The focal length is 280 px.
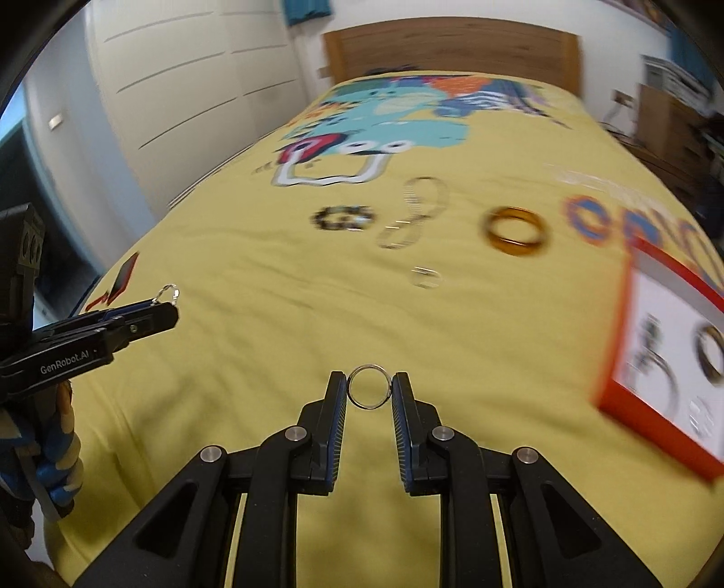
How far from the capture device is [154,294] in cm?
35.2

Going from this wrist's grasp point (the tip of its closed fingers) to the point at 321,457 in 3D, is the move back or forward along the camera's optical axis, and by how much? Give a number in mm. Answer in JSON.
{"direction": "back", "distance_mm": 62}

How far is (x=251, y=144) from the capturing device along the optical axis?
4.109ft

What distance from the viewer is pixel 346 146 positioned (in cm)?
52.7

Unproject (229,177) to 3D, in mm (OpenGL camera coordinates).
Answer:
(-383, 363, -637)

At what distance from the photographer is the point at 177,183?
0.916m

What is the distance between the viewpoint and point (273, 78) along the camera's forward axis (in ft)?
3.963

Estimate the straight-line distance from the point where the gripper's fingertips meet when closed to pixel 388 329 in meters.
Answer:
0.101

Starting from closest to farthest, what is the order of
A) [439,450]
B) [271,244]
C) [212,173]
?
[439,450] < [271,244] < [212,173]

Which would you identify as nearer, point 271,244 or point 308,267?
point 308,267

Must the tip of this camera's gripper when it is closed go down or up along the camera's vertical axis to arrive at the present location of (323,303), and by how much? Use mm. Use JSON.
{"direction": "up", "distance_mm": 42}

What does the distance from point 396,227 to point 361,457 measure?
9.49 inches

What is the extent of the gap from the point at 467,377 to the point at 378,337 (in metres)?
0.078

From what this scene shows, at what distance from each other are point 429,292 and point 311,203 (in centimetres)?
24.6

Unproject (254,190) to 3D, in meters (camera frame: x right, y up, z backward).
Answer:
(-0.229, 0.240, -0.494)

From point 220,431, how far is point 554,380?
0.271 metres

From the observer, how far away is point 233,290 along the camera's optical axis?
11.95 inches

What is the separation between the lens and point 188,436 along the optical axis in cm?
19.7

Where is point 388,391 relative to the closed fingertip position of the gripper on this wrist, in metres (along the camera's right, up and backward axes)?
(0.013, -0.022, -0.065)

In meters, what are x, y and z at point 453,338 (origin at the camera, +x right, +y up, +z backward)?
(0.066, -0.022, -0.210)

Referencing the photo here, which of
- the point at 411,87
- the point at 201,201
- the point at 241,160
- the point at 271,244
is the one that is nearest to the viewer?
the point at 271,244

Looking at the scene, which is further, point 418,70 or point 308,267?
point 418,70

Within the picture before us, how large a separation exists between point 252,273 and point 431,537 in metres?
0.318

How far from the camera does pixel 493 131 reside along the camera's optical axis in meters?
0.520

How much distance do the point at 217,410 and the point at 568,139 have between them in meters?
0.904

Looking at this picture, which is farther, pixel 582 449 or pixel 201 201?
pixel 201 201

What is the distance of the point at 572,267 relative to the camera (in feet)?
0.746
